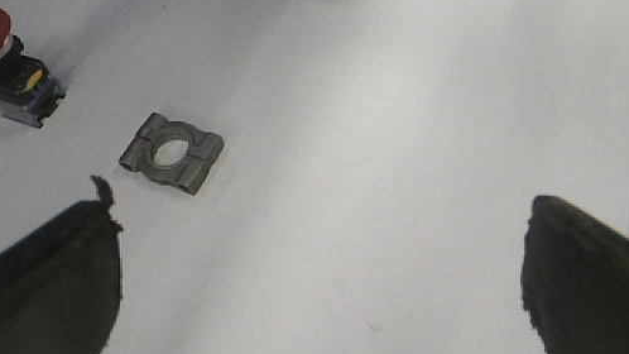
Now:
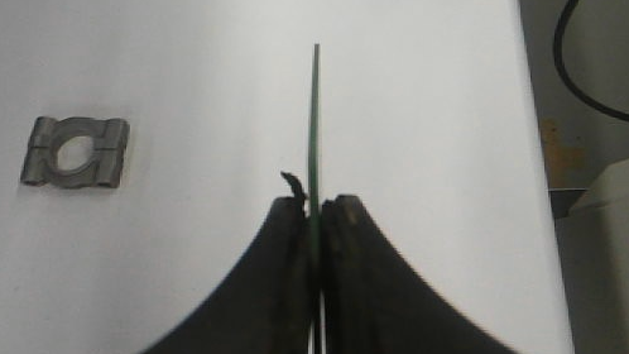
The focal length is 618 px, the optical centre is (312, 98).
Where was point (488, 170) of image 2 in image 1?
hidden
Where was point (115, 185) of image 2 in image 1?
[193, 192]
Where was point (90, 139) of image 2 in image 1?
[186, 145]
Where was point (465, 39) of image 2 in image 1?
[575, 161]
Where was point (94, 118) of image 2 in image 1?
[196, 127]
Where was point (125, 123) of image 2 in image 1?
[221, 140]
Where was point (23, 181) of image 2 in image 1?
[121, 162]
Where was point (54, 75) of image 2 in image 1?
[181, 82]
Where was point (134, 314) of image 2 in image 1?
[165, 314]
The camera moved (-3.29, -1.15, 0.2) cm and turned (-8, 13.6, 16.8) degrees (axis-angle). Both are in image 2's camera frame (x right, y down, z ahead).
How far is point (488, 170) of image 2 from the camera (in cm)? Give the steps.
Match in image 1: hidden, so can't triangulate
Depth by eye ≈ 33.6 cm
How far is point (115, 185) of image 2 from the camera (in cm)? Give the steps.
Match in image 1: (193, 192)
Lens distortion: small
Without the rotation = (193, 192) rotated by (8, -13.6, -16.8) degrees = (58, 164)
Parallax in x = 58 − 115 = -57 px
Pixels from centre = 58 − 312 = -254 px
Depth = (focal length × move right − pixels from centre × move ahead) ÷ parallax = (618 × (-3.29) − (-254) × 0.2) ÷ (-57) = (-2033.22 − (-50.8)) ÷ (-57) = -1982.42 ÷ (-57) = 34.8 cm
